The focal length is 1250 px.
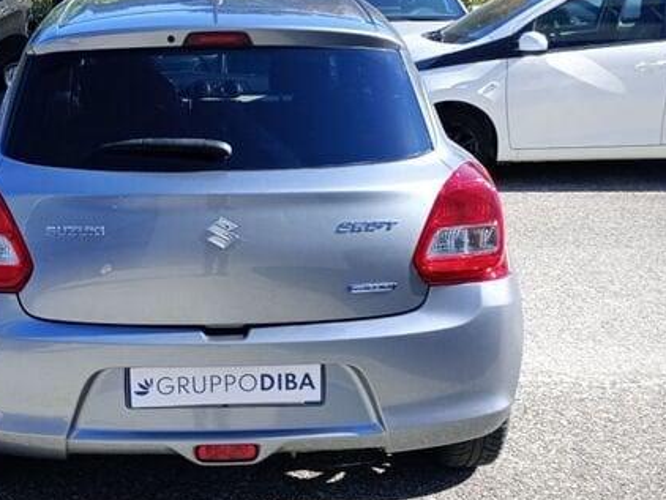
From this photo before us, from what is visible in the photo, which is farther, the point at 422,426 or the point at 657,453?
the point at 657,453

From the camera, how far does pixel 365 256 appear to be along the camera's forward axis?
3832 mm

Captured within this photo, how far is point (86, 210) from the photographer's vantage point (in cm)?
375

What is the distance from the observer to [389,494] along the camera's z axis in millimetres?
4391

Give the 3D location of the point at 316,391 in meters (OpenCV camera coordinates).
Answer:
(-0.05, 0.43, 3.79)

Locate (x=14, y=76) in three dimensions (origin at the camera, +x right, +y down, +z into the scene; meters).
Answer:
(-1.08, -0.59, 4.17)

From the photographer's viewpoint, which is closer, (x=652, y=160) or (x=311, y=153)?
(x=311, y=153)

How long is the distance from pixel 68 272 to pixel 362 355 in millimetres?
928

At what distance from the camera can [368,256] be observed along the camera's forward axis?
12.6 ft

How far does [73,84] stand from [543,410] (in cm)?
240

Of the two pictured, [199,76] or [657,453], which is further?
[657,453]

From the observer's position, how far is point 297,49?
163 inches

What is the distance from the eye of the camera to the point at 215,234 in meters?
3.75

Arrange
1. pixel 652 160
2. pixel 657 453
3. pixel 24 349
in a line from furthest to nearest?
pixel 652 160, pixel 657 453, pixel 24 349

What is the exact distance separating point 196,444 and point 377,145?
112 cm

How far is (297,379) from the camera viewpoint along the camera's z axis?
3774 mm

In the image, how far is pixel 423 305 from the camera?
3912mm

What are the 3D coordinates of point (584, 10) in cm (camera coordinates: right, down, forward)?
(195, -187, 992)

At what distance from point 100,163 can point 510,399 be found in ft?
5.02

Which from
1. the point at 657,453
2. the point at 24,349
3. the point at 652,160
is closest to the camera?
the point at 24,349

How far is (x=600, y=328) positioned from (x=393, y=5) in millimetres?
7317

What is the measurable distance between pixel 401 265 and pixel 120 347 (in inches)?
35.4

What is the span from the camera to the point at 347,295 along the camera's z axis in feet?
12.6
